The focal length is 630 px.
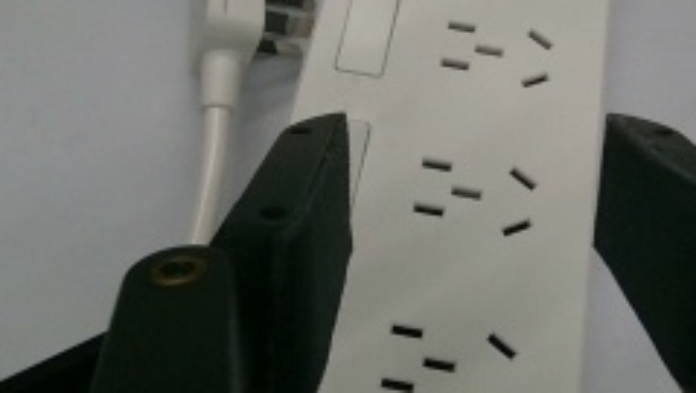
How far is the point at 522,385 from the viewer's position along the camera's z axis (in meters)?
0.149

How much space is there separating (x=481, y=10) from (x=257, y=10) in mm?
65

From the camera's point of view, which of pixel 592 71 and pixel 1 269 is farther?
pixel 1 269

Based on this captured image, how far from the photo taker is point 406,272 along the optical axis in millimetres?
159

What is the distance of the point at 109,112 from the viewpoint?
0.207 m

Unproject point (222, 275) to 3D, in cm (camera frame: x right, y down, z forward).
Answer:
(-1.4, 0.9, 7.5)

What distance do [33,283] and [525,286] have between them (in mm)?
136

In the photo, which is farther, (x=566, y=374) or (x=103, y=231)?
(x=103, y=231)

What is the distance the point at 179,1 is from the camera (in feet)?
0.716

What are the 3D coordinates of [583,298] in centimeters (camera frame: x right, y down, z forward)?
(5.9, 2.6, 15.3)

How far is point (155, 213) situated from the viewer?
0.195 metres

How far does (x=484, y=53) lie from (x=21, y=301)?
147mm

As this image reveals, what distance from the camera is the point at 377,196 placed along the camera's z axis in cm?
16.5

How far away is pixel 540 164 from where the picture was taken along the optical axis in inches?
6.49

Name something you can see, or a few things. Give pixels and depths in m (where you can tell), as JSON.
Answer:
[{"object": "white plug", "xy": [228, 1], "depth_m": 0.178}, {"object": "white power strip", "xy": [473, 205], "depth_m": 0.163}, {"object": "white cord", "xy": [208, 152]}]

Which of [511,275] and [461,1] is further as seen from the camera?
[461,1]

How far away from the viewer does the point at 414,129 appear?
171 millimetres

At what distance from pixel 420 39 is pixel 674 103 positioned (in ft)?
0.284
